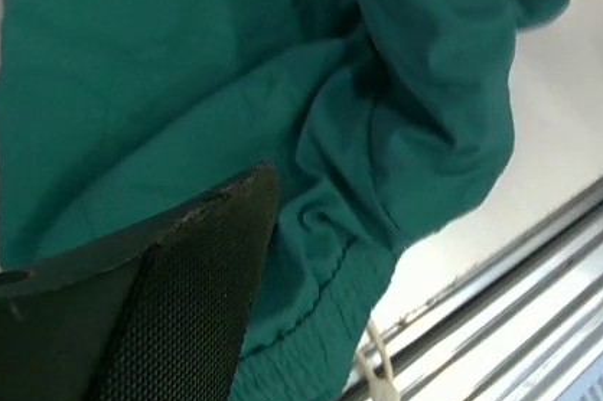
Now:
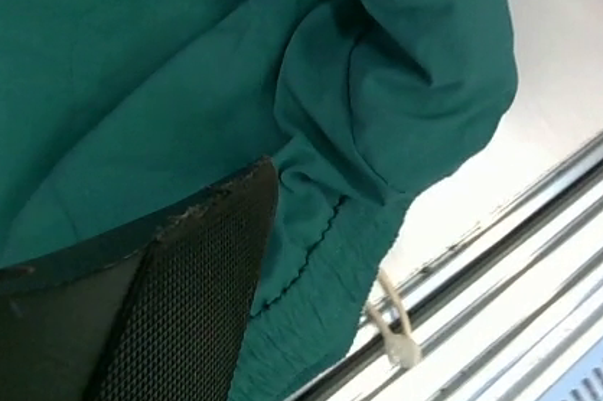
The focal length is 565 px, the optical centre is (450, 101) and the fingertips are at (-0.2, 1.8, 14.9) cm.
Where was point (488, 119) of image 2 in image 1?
[486, 180]
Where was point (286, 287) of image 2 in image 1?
[300, 319]
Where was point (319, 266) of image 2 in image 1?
[328, 302]
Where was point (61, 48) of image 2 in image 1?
[102, 80]
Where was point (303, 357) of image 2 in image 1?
[304, 391]
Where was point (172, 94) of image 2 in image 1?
[203, 132]
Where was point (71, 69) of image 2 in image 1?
[109, 101]
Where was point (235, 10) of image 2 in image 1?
[266, 63]
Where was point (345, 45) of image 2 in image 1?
[364, 105]
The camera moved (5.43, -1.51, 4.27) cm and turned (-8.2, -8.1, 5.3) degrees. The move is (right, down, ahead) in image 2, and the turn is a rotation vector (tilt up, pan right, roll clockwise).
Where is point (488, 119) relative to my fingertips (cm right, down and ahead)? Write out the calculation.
In image 1: (486, 180)
Lens distortion: small
Without the rotation = (486, 180) rotated by (8.2, 8.1, -5.3) degrees = (570, 92)
Shift in x = 570 - 488 = 82 px
Pixels from centre = 570 - 450 = 120 px
Depth = (focal length * move right - pixels from centre * move ahead) / shift = (565 * 5.43 - 120 * 4.27) / 82 = (3067.95 - 512.4) / 82 = 2555.55 / 82 = 31.2 cm
Right of the camera = (x - centre x) * depth / focal length = (488 - 450) * 31.2 / 565 = 2.1 cm
Down from the camera = (y - centre y) * depth / focal length = (119 - 101) * 31.2 / 565 = 1.0 cm
Offset = (right, down, depth) - fingertips = (2.1, 1.0, 31.2) - (-0.2, 1.8, 14.9) = (2.3, -0.8, 16.3) cm
Between the fingers? no
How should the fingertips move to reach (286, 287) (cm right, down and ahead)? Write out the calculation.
In image 1: (300, 319)
Lens distortion: small
Without the rotation = (300, 319) rotated by (8.2, 8.1, -5.3) degrees = (403, 235)
Shift in x = 403 - 286 = 117 px
Pixels from centre = 403 - 450 = -47 px
Depth = (focal length * move right - pixels from centre * move ahead) / shift = (565 * 5.43 - (-47) * 4.27) / 117 = (3067.95 - (-200.69)) / 117 = 3268.64 / 117 = 27.9 cm
Right of the camera ≈ -8.2 cm
Down from the camera ≈ 9.3 cm
Offset = (right, down, depth) - fingertips = (-8.2, 9.3, 27.9) - (-0.2, 1.8, 14.9) = (-8.0, 7.5, 13.0) cm
Between the fingers? no
